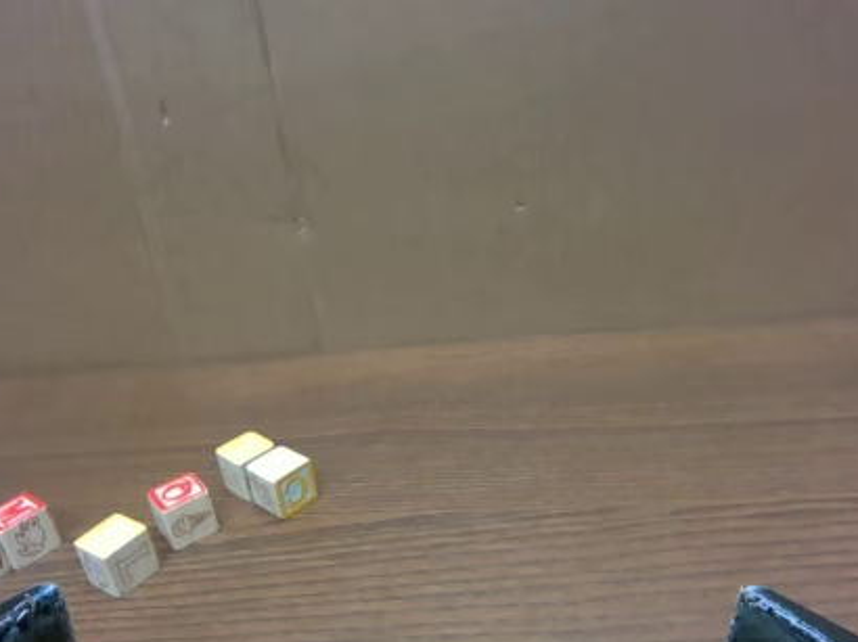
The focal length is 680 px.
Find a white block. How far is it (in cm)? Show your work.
Position in the image: (181, 498)
Endpoints: (169, 481), (198, 539)
Size in the image = sqrt((198 - 169)^2 + (539 - 481)^2) = 65 px
Actual size: about 4.0 cm
Distance = focal length * actual size / size in the image = 680 * 4.0 / 65 = 41.8 cm
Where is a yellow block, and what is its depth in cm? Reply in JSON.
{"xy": [116, 532], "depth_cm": 38.4}
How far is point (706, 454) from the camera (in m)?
0.43
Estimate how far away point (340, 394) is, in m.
0.57
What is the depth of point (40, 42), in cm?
56.8
